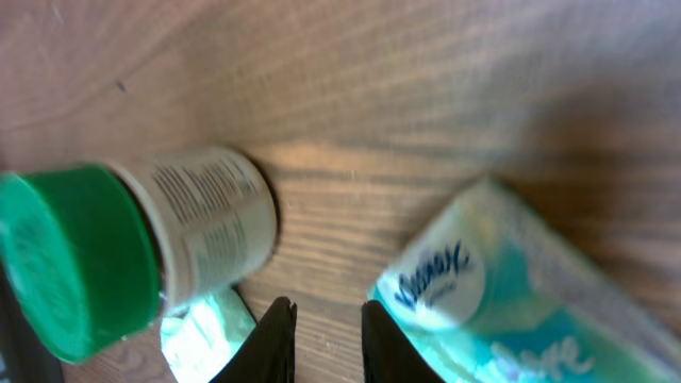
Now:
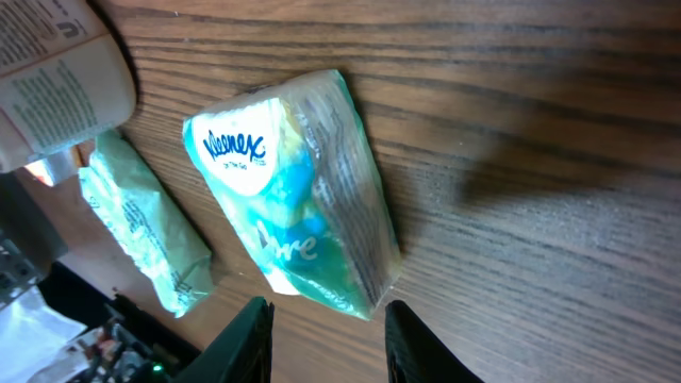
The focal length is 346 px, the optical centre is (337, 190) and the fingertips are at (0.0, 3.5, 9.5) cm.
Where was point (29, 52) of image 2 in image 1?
[218, 206]
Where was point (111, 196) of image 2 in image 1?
[211, 352]
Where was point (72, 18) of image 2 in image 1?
[247, 179]
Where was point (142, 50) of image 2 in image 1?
[295, 205]
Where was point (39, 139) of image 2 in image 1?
[200, 288]
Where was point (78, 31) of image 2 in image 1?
[250, 189]
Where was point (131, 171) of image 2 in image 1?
[239, 324]
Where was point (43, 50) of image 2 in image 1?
[227, 204]
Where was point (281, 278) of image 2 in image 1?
out of view
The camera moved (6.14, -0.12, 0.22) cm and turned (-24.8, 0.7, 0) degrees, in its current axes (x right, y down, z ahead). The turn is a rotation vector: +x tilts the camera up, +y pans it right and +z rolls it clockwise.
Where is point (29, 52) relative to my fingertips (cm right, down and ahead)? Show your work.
Same point in image 1: (218, 206)
Lens distortion: small
With the camera's turn undone = (218, 206) rotated by (24.8, -0.7, 0) degrees = (204, 49)
Shift in x = 204 - 29 = 175 px
Pixels from centre = 204 - 337 = -133 px
Depth = (focal length * move right - pixels from centre * move ahead) / shift = (346 * 6.14 - (-133) * 0.22) / 175 = (2124.44 - (-29.26)) / 175 = 2153.7 / 175 = 12.3 cm
Right of the camera ≈ -11.1 cm
Down from the camera ≈ -4.9 cm
From the fingertips = (right, down, depth) - fingertips = (-11.1, -4.9, 12.3) - (0.0, 3.5, 9.5) = (-11.1, -8.4, 2.8) cm
Between the fingers? no
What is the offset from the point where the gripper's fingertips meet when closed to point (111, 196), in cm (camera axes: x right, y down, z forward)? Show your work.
Same point in image 1: (211, 352)
Lens distortion: small
With the camera's turn undone = (211, 352) rotated by (24.8, -0.7, 0) degrees = (218, 192)
Shift in x = 218 - 111 = 107 px
Pixels from centre = 218 - 337 = -119 px
Depth = (focal length * move right - pixels from centre * move ahead) / shift = (346 * 6.14 - (-119) * 0.22) / 107 = (2124.44 - (-26.18)) / 107 = 2150.62 / 107 = 20.1 cm
Right of the camera ≈ -13.3 cm
Down from the camera ≈ 0.4 cm
From the fingertips = (right, down, depth) - fingertips = (-13.3, 0.4, 20.1) - (0.0, 3.5, 9.5) = (-13.3, -3.1, 10.6) cm
Between the fingers? no
